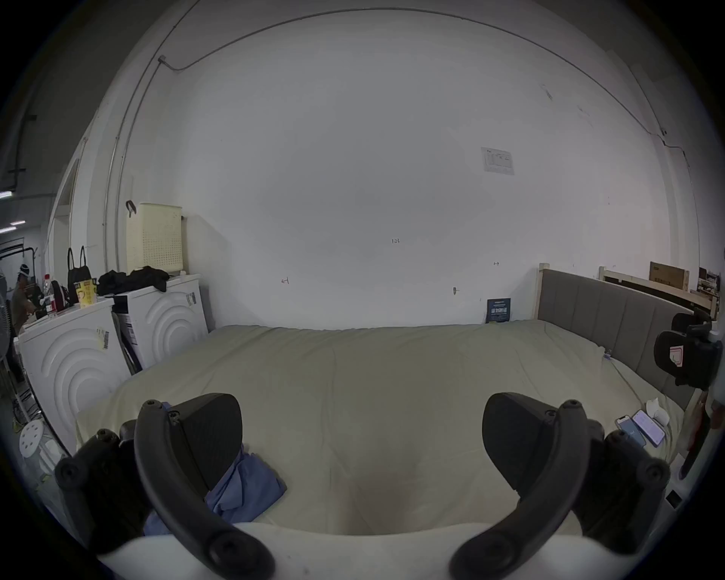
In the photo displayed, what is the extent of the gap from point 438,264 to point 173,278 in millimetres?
1578

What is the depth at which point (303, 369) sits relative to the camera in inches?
29.13

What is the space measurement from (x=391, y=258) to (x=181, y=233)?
1.540m

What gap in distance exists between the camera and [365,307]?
120.9cm

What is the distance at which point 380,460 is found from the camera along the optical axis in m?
0.363

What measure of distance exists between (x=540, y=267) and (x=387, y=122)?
127.5cm

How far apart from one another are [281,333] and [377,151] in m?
1.129

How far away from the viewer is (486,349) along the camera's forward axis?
0.793m

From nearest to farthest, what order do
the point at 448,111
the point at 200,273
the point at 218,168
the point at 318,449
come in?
the point at 318,449
the point at 448,111
the point at 218,168
the point at 200,273

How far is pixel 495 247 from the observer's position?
1.094 m

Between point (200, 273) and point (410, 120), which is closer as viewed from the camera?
point (410, 120)

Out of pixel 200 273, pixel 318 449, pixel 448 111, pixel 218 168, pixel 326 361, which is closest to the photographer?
pixel 318 449

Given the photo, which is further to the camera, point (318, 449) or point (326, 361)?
point (326, 361)

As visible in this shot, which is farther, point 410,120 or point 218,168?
point 218,168

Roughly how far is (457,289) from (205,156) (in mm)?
1957

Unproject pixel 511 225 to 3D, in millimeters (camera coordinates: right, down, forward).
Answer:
(892, -391, 1059)

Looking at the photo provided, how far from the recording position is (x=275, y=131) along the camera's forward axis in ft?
3.404

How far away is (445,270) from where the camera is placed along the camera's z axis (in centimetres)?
114.4

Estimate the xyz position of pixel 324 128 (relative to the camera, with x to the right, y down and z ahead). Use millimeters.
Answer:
(-225, -960, 1021)

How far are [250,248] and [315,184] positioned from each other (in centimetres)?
55.2

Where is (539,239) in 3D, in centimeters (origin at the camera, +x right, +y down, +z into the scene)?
(112.9, -32.6, 105.2)

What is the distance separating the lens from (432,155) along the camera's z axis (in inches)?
40.06

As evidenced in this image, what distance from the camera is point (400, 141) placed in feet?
3.322
